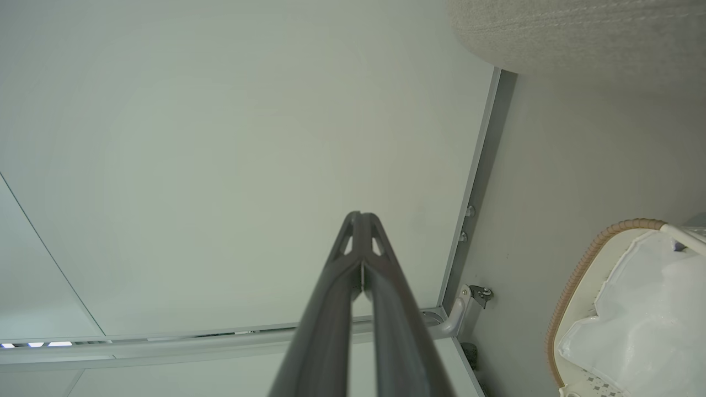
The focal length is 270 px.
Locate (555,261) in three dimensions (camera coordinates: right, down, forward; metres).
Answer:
(0.415, 0.085, 0.553)

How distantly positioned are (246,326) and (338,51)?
89.8 cm

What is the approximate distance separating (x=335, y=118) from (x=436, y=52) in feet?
0.885

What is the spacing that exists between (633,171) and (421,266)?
62.2 cm

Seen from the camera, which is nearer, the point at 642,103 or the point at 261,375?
the point at 642,103

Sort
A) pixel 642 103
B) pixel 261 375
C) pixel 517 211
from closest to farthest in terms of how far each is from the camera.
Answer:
pixel 642 103 < pixel 517 211 < pixel 261 375

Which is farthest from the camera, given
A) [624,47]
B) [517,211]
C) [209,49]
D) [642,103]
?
[517,211]

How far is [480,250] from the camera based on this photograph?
0.841m

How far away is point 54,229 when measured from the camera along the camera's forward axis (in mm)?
679

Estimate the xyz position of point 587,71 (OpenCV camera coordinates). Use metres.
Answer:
(0.185, -0.117, 0.207)

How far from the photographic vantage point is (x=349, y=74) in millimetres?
615

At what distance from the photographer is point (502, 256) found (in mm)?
732

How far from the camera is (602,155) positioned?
0.445 meters

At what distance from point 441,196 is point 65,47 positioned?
93.7cm

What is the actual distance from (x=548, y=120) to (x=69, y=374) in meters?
1.475

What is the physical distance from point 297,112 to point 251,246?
1.335 feet

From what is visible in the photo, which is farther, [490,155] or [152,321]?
[152,321]

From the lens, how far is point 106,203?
674mm

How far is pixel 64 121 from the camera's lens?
22.54 inches

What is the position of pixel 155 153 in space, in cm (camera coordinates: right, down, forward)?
(-47.6, -15.9, 64.3)

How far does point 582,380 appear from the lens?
46.1 centimetres

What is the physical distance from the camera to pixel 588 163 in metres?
0.473

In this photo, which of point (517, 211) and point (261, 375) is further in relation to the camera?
point (261, 375)
